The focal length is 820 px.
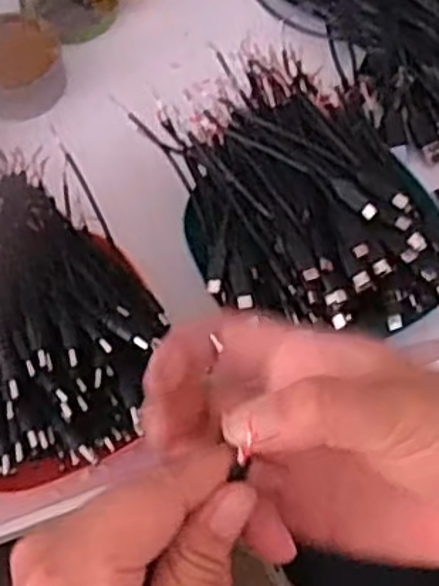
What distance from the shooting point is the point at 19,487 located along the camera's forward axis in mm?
400

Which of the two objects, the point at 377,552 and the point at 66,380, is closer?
the point at 377,552

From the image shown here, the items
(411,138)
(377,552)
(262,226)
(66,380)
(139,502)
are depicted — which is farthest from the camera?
(411,138)

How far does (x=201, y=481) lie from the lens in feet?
0.799

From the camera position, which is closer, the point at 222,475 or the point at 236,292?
the point at 222,475

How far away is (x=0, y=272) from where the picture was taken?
40.9 cm

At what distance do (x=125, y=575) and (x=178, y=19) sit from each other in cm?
44.4

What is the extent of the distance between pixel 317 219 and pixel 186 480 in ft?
0.699

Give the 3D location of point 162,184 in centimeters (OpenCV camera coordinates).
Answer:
(-3.4, -6.5, 50.5)

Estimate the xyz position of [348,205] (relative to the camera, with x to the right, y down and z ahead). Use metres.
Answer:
(0.066, -0.044, 0.421)

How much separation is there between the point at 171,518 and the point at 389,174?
0.275m

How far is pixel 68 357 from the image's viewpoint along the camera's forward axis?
1.263 ft

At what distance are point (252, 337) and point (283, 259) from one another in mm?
130

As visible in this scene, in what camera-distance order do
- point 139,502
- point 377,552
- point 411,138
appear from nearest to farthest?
1. point 139,502
2. point 377,552
3. point 411,138

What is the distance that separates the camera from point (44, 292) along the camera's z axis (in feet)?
1.323

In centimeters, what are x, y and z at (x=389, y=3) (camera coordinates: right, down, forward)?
(10.7, -18.0, 53.5)

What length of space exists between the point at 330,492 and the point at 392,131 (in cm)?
29.0

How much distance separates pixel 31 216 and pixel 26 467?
0.129m

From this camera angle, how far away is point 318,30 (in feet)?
1.829

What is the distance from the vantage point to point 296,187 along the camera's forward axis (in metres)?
0.436

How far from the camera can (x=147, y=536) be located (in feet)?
0.756

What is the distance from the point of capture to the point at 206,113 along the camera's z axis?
473 millimetres

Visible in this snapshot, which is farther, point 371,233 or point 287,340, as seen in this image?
point 371,233
